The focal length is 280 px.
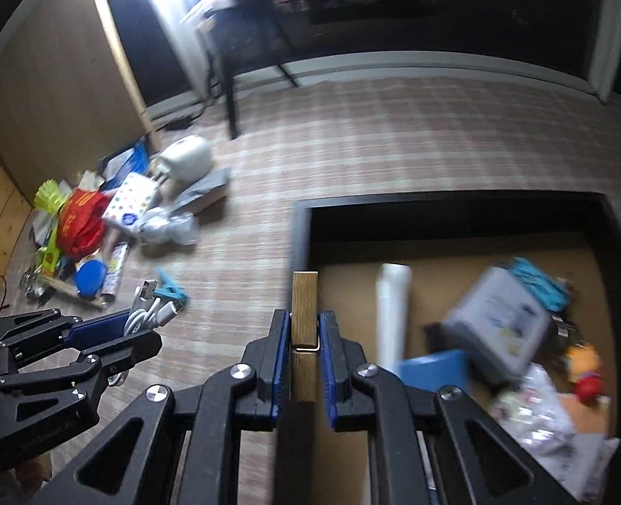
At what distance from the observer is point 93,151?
0.37 metres

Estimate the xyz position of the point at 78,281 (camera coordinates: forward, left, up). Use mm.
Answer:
(252, 286, -39)

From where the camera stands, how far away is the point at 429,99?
0.32 m

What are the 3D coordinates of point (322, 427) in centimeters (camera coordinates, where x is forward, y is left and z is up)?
(16.7, -0.9, -12.3)

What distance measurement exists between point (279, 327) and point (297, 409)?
0.07 meters

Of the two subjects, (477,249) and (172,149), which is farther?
(172,149)

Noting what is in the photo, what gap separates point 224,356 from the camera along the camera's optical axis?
8.21 inches

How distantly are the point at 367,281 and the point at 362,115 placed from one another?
23.0 cm

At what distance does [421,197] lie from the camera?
19.3cm

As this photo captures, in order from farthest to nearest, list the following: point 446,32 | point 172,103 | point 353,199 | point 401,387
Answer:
point 172,103
point 446,32
point 353,199
point 401,387

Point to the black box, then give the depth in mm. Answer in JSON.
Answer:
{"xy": [300, 233], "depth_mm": 196}

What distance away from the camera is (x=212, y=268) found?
0.25m

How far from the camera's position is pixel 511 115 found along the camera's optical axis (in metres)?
0.28

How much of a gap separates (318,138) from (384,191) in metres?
0.12

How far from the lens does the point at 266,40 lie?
0.35m

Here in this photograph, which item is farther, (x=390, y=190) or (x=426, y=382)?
(x=390, y=190)

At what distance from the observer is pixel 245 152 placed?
330 mm

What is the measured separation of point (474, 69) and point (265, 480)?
62.7 cm
